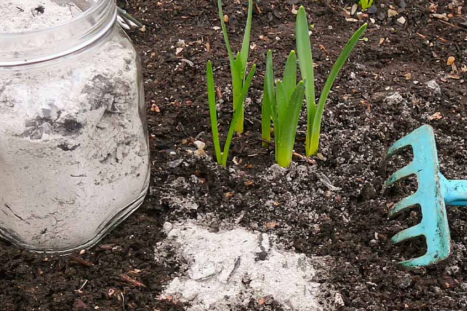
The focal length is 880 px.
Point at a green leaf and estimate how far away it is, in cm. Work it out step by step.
Position in the image: (326, 92)
Edges: (307, 154), (364, 23)
Span in pixels = sqrt((364 - 307)**2 + (154 - 23)**2) = 143 px
Real span ~ 10.0 cm
Depth = focal length * real span / span in pixels = 880 * 10.0 / 143 = 61.5 cm
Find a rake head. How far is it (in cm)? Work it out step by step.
Position in the image: (422, 196)
Edges: (415, 130), (430, 264)
Span in pixels = sqrt((430 - 415)**2 + (264 - 130)**2) = 135 px
Real span ~ 9.0 cm
Depth = focal length * real span / span in pixels = 880 * 9.0 / 135 = 58.7 cm
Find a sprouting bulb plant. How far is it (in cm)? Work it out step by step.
Position in the image: (309, 78)
Edges: (303, 6), (312, 155)
Span in pixels = sqrt((312 - 303)**2 + (155 - 6)**2) = 149 px
Real span ~ 10.4 cm
Depth = focal length * real span / span in pixels = 880 * 10.4 / 149 = 61.4 cm
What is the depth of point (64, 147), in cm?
52.9
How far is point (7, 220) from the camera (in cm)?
56.9
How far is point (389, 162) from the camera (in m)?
0.66
